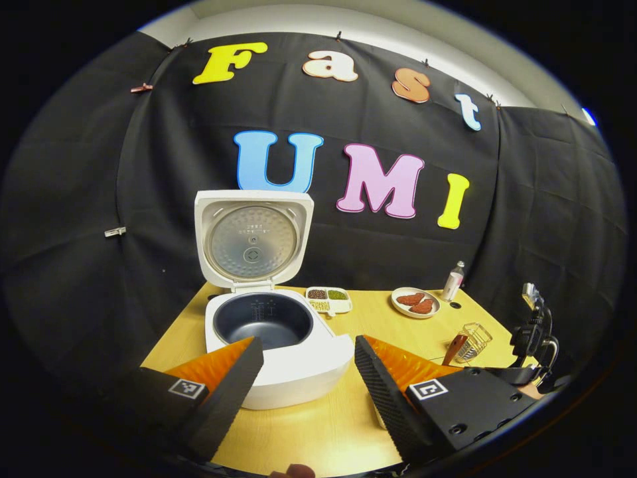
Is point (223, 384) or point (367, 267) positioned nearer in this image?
point (223, 384)

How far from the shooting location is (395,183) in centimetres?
78.5

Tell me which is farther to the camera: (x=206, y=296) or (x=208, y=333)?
(x=206, y=296)

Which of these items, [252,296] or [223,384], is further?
[252,296]

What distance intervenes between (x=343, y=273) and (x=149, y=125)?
3.567 feet

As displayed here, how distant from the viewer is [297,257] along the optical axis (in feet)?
1.59

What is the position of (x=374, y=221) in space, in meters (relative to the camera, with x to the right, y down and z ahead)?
(0.224, -0.080, 0.822)

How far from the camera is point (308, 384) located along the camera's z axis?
0.801 feet

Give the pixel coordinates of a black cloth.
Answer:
(79, 199)

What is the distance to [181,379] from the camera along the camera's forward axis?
61mm

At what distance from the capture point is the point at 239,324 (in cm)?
43.5

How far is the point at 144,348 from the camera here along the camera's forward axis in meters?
0.63

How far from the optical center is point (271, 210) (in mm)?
398

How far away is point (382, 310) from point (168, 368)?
0.66m

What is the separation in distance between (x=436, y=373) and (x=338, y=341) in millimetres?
241

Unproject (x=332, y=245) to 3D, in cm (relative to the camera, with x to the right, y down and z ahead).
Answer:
(5.6, 3.1, 82.2)

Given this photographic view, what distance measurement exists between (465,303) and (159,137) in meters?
1.48

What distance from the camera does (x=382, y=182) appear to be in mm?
782
